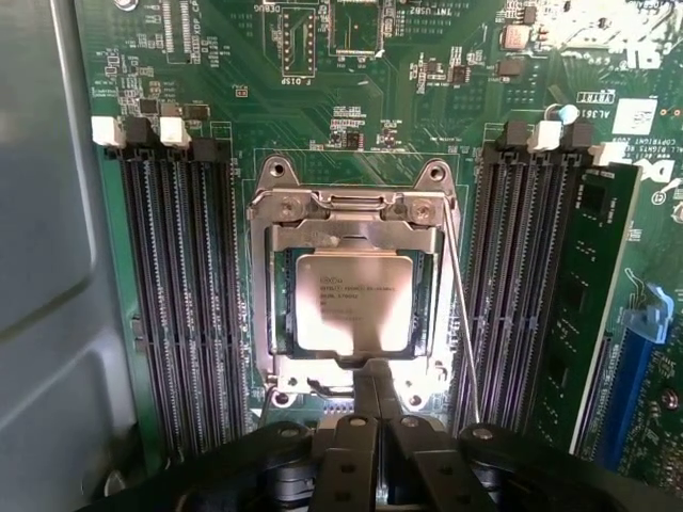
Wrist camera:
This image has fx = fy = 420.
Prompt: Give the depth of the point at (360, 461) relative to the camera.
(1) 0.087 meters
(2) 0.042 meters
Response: 1

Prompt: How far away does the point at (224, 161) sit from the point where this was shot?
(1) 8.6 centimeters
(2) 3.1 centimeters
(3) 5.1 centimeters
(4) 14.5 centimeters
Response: 4

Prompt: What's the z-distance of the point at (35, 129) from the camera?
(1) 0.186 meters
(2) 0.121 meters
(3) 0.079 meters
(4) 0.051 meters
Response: 2

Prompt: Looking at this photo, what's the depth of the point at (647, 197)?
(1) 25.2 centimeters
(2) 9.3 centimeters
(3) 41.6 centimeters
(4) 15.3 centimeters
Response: 4

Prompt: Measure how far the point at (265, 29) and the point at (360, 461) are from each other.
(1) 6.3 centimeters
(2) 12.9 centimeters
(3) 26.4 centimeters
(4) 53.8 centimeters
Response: 2

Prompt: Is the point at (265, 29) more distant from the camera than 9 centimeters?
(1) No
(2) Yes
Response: 2

